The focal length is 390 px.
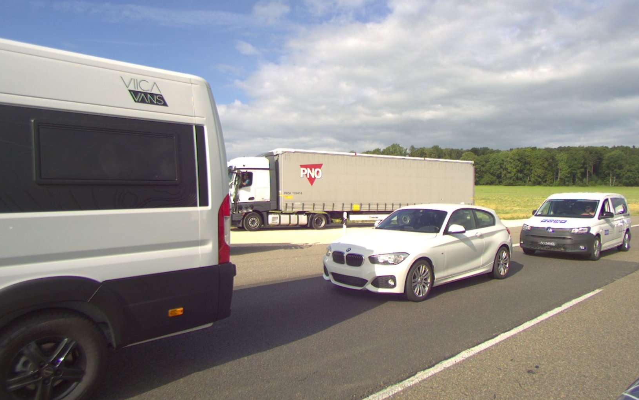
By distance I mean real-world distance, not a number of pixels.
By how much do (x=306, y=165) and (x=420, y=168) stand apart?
765 centimetres

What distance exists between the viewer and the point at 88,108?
2772 millimetres

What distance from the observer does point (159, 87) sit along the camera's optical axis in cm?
312

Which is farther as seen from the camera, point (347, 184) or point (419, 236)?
point (347, 184)

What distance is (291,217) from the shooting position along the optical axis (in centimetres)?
2021

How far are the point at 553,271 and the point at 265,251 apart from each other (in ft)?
23.5

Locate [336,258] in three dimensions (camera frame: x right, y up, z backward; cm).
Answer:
(27, -92, -637)

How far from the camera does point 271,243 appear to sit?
14.1 meters

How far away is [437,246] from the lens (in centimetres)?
606

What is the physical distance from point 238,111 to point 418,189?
21.3m

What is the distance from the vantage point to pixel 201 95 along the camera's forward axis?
131 inches

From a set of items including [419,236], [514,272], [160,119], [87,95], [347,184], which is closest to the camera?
[87,95]

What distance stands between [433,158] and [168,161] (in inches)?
897

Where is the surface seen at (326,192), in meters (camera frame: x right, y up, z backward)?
(0.38, 0.39, -21.11)

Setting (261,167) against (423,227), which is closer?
(423,227)

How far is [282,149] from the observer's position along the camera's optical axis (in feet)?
65.8

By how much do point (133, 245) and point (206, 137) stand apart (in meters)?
0.99

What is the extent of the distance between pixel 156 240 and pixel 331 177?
1839cm

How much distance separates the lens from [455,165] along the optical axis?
2506 centimetres

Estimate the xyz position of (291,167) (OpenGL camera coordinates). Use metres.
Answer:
(-1.43, 1.63, -20.28)

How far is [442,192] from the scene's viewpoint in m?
24.6

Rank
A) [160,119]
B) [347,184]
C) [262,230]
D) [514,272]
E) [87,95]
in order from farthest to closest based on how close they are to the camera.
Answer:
1. [347,184]
2. [262,230]
3. [514,272]
4. [160,119]
5. [87,95]

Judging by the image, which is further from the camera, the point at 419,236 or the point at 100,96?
the point at 419,236
